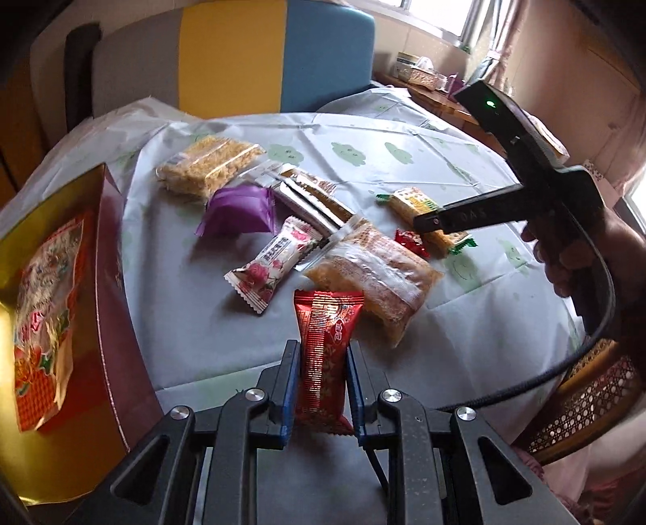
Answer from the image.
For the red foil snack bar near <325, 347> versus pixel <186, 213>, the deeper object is pixel <186, 213>.
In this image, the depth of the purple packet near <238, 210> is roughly 6.7 in.
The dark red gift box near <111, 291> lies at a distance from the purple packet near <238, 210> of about 4.2 in.
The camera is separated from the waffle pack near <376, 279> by 6.3 in.
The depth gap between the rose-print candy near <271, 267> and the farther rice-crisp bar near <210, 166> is 1.8 in.
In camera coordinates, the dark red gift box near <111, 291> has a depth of 4.4 in.
